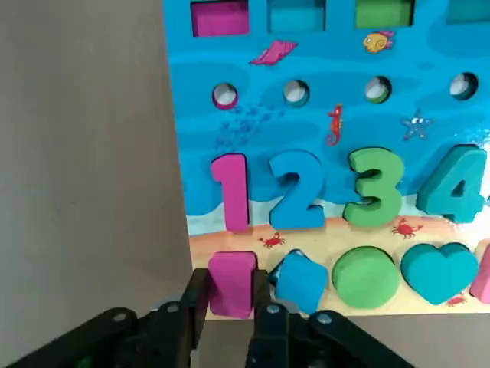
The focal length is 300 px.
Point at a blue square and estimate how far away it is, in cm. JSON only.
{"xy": [303, 279], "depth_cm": 16.0}
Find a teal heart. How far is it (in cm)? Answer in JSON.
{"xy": [441, 272], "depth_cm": 15.9}
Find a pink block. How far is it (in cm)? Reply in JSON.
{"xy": [230, 268], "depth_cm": 15.2}
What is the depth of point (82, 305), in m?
0.181
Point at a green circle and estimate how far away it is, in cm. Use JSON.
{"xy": [364, 274], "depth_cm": 16.0}
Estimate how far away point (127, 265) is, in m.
0.173
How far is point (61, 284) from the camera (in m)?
0.177
